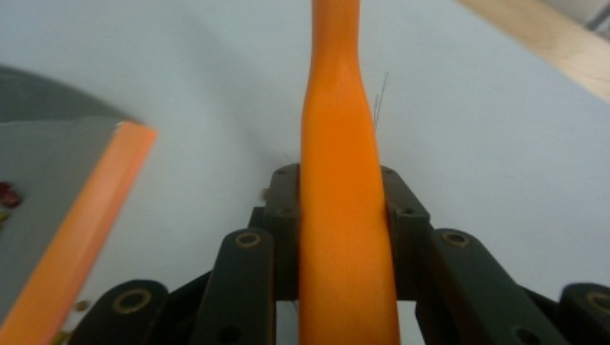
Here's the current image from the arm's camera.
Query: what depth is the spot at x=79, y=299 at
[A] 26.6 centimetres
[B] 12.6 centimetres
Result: [B]
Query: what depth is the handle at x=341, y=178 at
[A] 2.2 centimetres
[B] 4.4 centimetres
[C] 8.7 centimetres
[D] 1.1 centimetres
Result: [C]
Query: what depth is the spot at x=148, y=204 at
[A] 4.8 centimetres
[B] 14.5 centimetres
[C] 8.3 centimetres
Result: [B]
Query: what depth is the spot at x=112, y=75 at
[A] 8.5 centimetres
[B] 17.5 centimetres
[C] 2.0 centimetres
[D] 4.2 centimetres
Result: [B]
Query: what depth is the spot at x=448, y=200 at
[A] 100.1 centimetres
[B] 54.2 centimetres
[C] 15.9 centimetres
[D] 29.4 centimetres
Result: [C]
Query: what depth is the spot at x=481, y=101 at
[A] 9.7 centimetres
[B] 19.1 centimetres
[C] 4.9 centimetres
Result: [B]
